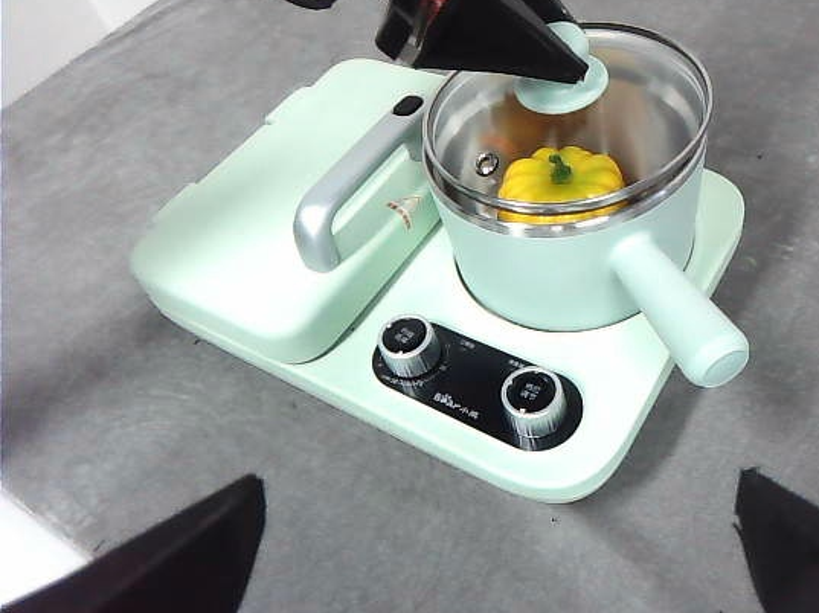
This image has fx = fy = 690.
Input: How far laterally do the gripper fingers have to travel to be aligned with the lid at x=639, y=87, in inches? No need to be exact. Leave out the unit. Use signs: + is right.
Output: 3
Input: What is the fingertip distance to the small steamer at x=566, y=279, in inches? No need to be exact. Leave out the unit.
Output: 10
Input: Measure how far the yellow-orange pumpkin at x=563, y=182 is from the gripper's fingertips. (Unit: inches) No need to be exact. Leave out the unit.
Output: 12
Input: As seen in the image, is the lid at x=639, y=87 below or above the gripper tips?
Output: above
